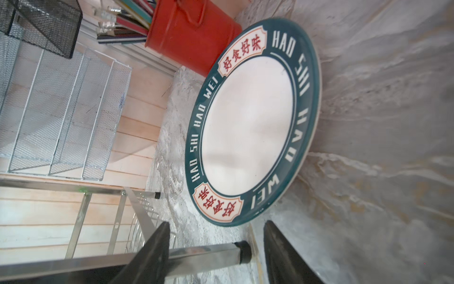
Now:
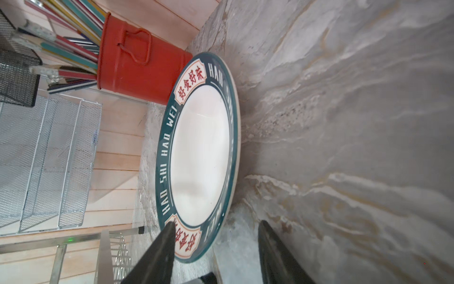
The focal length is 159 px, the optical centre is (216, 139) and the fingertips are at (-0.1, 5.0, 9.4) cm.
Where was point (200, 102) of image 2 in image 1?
[248, 75]
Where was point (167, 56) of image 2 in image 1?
[217, 23]
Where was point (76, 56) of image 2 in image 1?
[134, 4]
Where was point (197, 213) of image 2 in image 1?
[235, 183]
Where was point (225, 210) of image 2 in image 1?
[288, 181]
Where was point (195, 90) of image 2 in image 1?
[246, 62]
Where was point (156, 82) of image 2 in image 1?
[202, 49]
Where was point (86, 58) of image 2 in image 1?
[143, 9]
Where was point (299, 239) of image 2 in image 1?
[373, 220]
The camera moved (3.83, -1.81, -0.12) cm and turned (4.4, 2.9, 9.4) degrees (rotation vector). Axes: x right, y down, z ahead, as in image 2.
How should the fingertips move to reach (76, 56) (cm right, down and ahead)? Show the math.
In image 1: (134, 4)
Lens distortion: small
Corrected for the turn = (134, 4) rotated by (-4.4, -2.9, -9.4) degrees = (109, 35)
Disparity in x = 109 − 76 = 33 px
Pixels from centre = 109 − 216 = -107 px
Depth = (focal length × move right − pixels from centre × move ahead) / disparity = (159 × 3.83 − (-107) × (-0.12)) / 33 = (608.97 − 12.84) / 33 = 596.13 / 33 = 18.1 cm
Right of the camera ≈ -15.9 cm
Down from the camera ≈ -8.9 cm
Offset = (right, down, depth) − fingertips = (-15.9, -8.9, 18.1) − (-0.1, 5.0, 9.4) = (-15.8, -13.9, 8.7) cm
If I closed now, would that point be between the fingertips? no
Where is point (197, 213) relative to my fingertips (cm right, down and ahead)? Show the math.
In image 1: (235, 183)
Lens distortion: small
Corrected for the turn = (235, 183) rotated by (-4.4, -2.9, -9.4) degrees = (235, 193)
Disparity in x = 235 − 197 = 38 px
Pixels from centre = 235 − 216 = 19 px
Depth = (focal length × move right − pixels from centre × move ahead) / disparity = (159 × 3.83 − 19 × (-0.12)) / 38 = (608.97 − (-2.28)) / 38 = 611.25 / 38 = 16.1 cm
Right of the camera ≈ -1.9 cm
Down from the camera ≈ 7.0 cm
Offset = (right, down, depth) − fingertips = (-1.9, 7.0, 16.1) − (-0.1, 5.0, 9.4) = (-1.8, 2.0, 6.7) cm
If I closed now, would that point be between the fingertips? no
